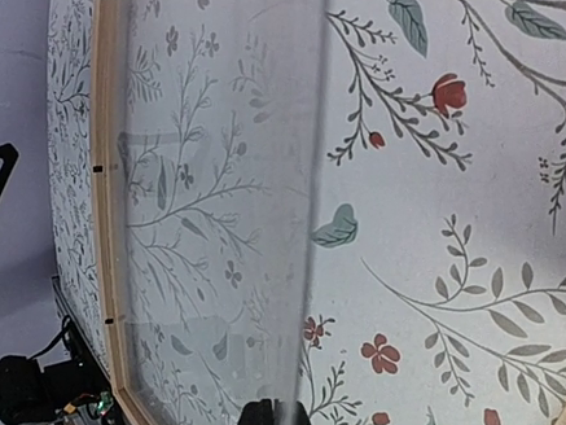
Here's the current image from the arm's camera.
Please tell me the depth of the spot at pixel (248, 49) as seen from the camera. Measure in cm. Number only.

18.3

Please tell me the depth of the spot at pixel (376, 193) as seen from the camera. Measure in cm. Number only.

14.5

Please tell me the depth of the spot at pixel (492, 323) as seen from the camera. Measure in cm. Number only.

11.7

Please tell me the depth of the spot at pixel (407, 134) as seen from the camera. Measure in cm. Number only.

13.1

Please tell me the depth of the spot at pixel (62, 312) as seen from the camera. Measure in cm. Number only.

65.3

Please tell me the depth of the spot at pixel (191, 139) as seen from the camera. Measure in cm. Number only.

23.3

